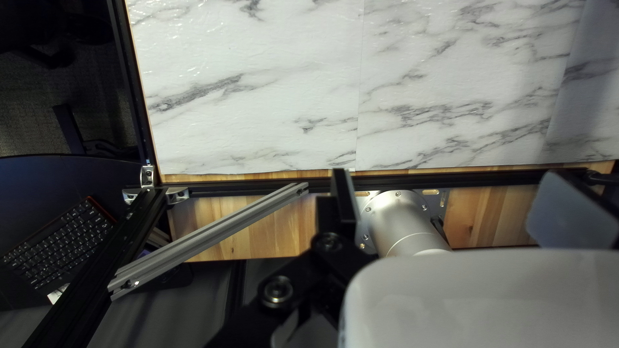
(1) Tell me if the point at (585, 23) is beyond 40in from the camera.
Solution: No
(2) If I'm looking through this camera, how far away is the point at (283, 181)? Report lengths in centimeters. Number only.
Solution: 54.4
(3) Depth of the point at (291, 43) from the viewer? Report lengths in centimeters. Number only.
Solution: 46.2
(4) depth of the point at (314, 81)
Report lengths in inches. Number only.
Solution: 19.1
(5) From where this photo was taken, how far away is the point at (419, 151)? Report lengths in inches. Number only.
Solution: 21.4
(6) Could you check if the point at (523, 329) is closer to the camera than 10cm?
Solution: Yes
